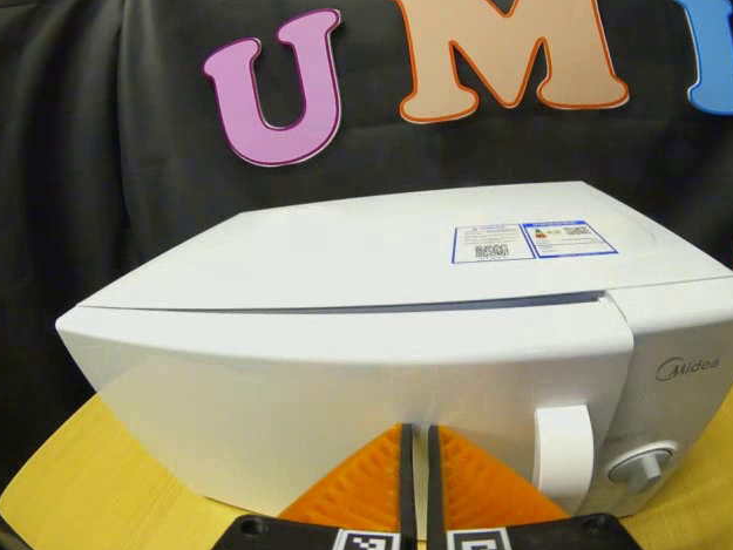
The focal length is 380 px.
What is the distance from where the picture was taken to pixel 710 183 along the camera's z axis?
1.312 ft

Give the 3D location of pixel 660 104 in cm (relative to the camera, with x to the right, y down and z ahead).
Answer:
(43.1, -29.6, 37.7)

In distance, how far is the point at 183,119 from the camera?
63.8 cm

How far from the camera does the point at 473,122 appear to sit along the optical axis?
0.492 meters

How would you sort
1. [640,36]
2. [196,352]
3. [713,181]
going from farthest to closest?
[713,181] > [640,36] > [196,352]

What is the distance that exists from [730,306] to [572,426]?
80mm

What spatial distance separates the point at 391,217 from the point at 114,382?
0.228 metres

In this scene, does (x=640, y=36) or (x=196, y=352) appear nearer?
(x=196, y=352)

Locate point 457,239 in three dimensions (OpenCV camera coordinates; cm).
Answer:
(4.9, -2.2, 19.6)

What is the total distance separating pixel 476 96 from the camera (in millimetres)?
470

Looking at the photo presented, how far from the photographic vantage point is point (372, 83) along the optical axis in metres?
0.507

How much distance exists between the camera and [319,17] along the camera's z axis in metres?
0.475

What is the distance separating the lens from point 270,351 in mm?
132

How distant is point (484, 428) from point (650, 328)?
74 mm

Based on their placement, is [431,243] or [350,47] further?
[350,47]

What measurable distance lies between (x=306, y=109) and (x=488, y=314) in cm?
56.1

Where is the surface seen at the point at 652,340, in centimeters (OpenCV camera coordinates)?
(9.6, 2.6, 9.8)

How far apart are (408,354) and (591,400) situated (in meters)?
0.071

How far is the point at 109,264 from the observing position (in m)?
0.735

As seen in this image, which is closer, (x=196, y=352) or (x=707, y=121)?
(x=196, y=352)

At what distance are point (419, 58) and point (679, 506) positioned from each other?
26.90 inches

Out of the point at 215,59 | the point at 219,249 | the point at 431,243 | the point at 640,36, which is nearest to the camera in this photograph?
the point at 431,243

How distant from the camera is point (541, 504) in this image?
0.079 m
